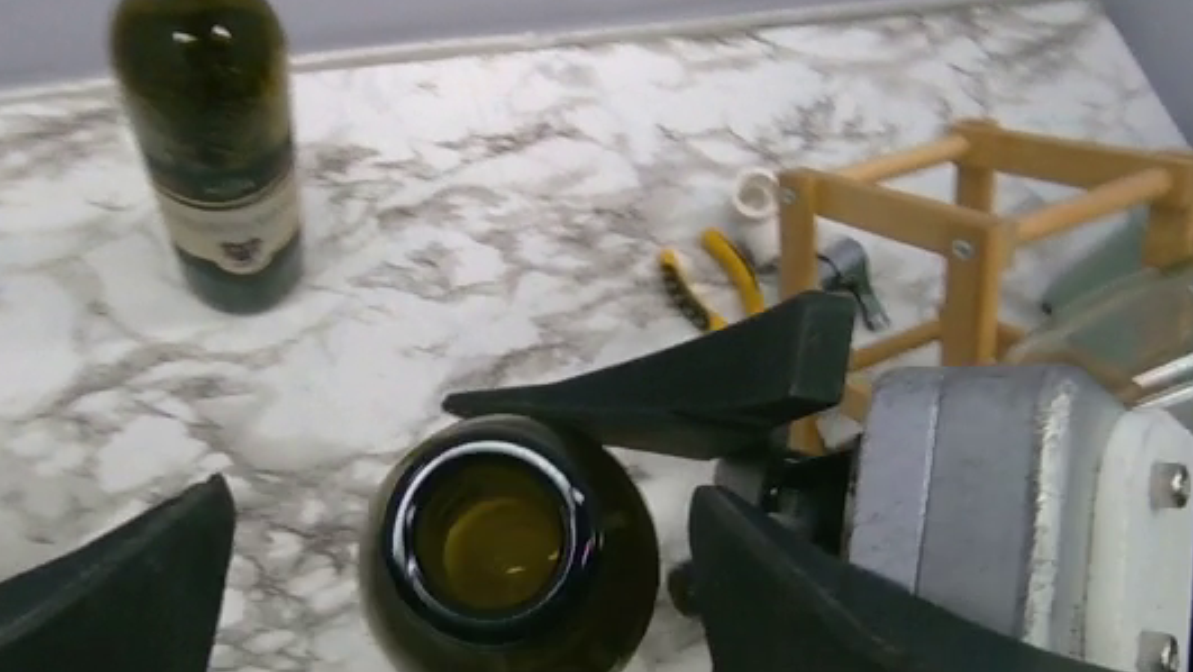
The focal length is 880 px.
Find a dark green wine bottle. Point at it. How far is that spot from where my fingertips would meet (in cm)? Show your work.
Where the fingertips would meet: at (461, 507), depth ≈ 14.9 cm
Dark green wine bottle: at (196, 37), depth ≈ 34.7 cm
Forward = object depth − fingertip depth = 34.7 − 14.9 = 19.8 cm
Right of the fingertips ≈ -11.4 cm
Down from the fingertips ≈ -16.1 cm
Distance = √(forward² + right² + down²) = √(19.8² + (-11.4)² + (-16.1)²) = 28.0 cm
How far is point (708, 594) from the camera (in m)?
0.139
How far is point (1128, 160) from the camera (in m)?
0.387
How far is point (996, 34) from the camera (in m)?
0.739
